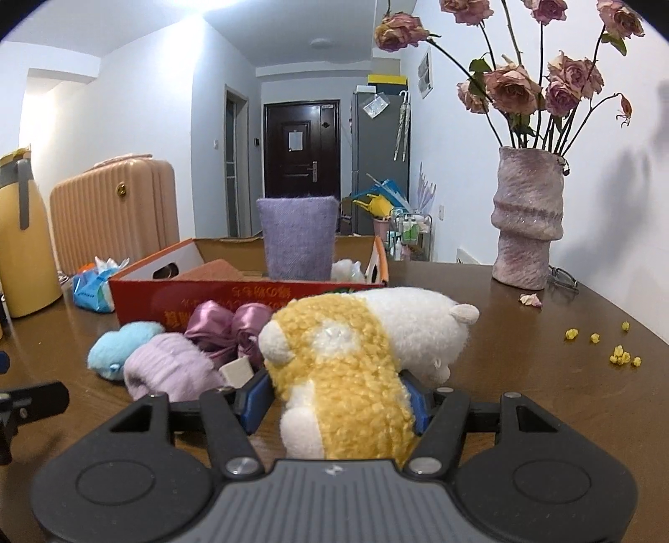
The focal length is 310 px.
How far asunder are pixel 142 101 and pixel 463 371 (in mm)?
3385

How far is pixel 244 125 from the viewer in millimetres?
3545

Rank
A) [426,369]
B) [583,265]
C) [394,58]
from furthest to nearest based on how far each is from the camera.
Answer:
[394,58] → [583,265] → [426,369]

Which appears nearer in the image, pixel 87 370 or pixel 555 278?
pixel 87 370

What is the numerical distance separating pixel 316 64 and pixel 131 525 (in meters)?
4.897

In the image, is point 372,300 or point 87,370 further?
point 87,370

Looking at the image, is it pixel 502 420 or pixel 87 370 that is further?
pixel 87 370

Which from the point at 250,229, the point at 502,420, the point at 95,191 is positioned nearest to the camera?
the point at 502,420

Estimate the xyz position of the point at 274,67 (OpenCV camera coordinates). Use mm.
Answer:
(-901, -3448, 3539)

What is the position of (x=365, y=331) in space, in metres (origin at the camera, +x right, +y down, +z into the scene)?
(0.012, 0.012, 0.124)

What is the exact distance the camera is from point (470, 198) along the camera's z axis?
1.280m

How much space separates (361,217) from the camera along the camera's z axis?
9.838 ft

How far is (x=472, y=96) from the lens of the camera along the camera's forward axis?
434 millimetres

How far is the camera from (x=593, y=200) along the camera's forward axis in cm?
46.0

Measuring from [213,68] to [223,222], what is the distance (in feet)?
5.977

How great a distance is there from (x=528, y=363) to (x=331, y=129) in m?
4.726

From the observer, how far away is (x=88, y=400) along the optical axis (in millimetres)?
208

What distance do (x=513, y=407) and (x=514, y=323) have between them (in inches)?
12.95

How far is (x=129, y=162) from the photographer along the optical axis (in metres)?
0.435

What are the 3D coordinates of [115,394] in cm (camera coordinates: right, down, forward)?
(-19.9, 8.4, 22.1)

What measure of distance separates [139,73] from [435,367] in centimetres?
356.4

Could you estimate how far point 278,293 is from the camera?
0.287 metres

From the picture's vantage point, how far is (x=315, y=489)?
0.163 feet
